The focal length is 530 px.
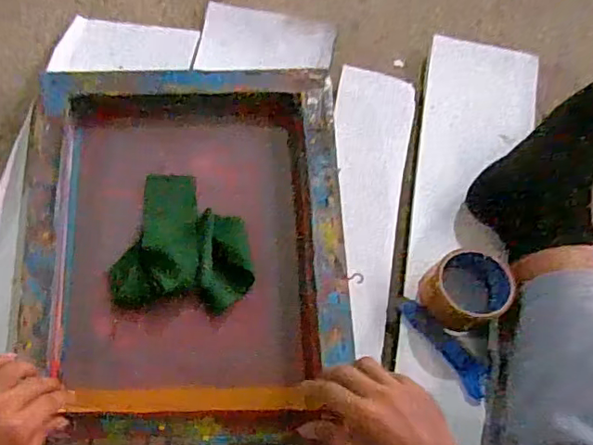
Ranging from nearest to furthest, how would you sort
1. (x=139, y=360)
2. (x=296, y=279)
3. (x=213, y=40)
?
(x=139, y=360), (x=296, y=279), (x=213, y=40)

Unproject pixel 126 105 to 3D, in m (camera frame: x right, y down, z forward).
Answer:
(-0.215, -0.145, 0.673)

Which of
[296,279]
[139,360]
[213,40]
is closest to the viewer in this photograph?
[139,360]

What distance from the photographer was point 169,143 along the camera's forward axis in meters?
0.68

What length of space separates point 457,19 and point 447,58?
0.10m

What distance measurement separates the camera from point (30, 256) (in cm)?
56.0

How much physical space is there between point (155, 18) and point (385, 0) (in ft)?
1.10

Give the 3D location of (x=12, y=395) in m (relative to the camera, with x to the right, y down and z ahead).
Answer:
(-0.255, 0.154, 0.423)

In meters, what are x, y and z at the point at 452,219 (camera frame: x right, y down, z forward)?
(0.187, 0.004, 0.733)

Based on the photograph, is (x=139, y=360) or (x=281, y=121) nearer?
(x=139, y=360)

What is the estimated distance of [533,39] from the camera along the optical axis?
34.45 inches

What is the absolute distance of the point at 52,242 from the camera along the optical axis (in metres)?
0.58

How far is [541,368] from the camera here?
1.971 ft

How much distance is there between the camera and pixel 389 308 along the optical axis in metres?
0.66

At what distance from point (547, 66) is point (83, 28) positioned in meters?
0.63

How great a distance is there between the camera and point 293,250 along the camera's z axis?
63.7 cm

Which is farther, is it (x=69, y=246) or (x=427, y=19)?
(x=427, y=19)

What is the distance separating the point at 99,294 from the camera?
58.4cm

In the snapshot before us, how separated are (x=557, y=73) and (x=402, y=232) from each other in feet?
1.03

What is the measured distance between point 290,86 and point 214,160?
12.9 centimetres

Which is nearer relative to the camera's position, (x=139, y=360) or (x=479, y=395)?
(x=139, y=360)

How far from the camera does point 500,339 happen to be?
0.65 metres

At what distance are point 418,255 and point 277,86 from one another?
0.888 ft
